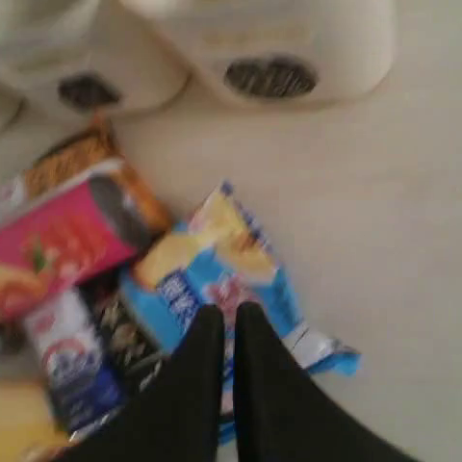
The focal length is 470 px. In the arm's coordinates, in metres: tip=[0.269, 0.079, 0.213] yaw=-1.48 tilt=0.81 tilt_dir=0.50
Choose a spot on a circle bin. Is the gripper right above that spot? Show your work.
Circle bin: pixel (291, 38)
Spot straight below the gripper: (351, 371)
Gap right in the image ≈ -0.010 m
Gap up in the image ≈ 0.197 m
Image right, in the arm's axes = (cos(yaw), sin(yaw)) = (cos(-1.48), sin(-1.48)) = (0.091, -0.996)
Image up, in the arm's axes = (-sin(yaw), cos(yaw)) = (0.996, 0.091)
Move = gap right · image right + gap up · image up = -0.010 · (0.091, -0.996) + 0.197 · (0.996, 0.091) = (0.195, 0.028) m
Target = tip + move = (0.269, 0.079) + (0.195, 0.028) = (0.464, 0.107) m
Distance to move = √(0.195² + 0.028²) = 0.197 m
Lined up (within 0.02 m)? 0.197 ≥ 0.02, so no
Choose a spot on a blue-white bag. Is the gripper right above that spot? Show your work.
Blue-white bag: pixel (214, 255)
Spot straight below the gripper: (351, 371)
Gap right in the image ≈ -0.087 m
Gap up in the image ≈ 0.078 m
Image right, in the arm's axes = (cos(yaw), sin(yaw)) = (cos(-1.48), sin(-1.48)) = (0.091, -0.996)
Image up, in the arm's axes = (-sin(yaw), cos(yaw)) = (0.996, 0.091)
Move = gap right · image right + gap up · image up = -0.087 · (0.091, -0.996) + 0.078 · (0.996, 0.091) = (0.070, 0.094) m
Target = tip + move = (0.269, 0.079) + (0.070, 0.094) = (0.339, 0.173) m
Distance to move = √(0.070² + 0.094²) = 0.117 m
Lined up (within 0.02 m)? 0.117 ≥ 0.02, so no
